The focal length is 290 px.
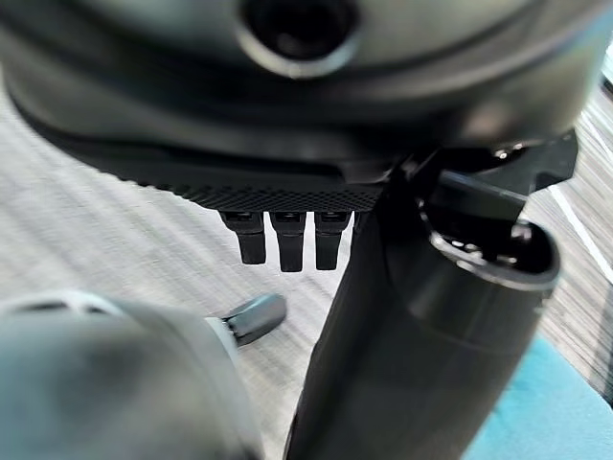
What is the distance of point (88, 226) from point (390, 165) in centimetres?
67.3

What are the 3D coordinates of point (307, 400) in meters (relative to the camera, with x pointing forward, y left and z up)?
(0.096, 0.004, -0.052)

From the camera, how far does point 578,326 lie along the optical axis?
0.887 metres

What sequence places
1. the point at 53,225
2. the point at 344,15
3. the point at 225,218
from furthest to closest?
the point at 53,225, the point at 225,218, the point at 344,15

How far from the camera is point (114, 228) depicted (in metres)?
0.568

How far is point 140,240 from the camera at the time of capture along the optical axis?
1.886 ft

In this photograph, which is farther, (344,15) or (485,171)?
(485,171)

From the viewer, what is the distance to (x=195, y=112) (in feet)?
0.169

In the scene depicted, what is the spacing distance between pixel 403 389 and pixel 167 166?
0.242 feet

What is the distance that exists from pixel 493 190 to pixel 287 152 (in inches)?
1.71

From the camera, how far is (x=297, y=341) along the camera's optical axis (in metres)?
0.620

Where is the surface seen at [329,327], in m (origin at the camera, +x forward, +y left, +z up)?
(0.088, -0.003, -0.026)

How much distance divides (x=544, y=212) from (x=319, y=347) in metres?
1.106

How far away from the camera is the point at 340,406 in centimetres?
8.1

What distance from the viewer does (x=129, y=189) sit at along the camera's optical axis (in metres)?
0.591

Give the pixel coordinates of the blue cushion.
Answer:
(536, 413)

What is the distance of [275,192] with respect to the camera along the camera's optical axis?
0.077 m

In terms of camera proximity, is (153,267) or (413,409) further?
(153,267)
